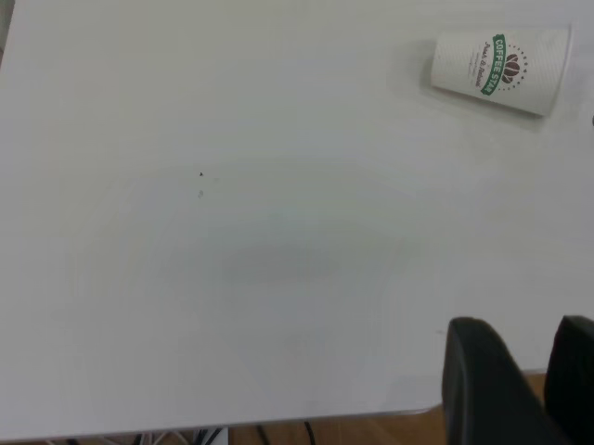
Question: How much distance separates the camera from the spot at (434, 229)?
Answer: 20.7 inches

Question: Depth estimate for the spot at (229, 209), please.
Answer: 21.4 inches

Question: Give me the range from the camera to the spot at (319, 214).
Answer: 21.2 inches

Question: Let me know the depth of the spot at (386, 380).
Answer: 18.4 inches

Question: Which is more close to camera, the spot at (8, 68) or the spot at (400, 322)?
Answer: the spot at (400, 322)

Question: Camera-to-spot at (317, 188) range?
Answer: 21.7 inches

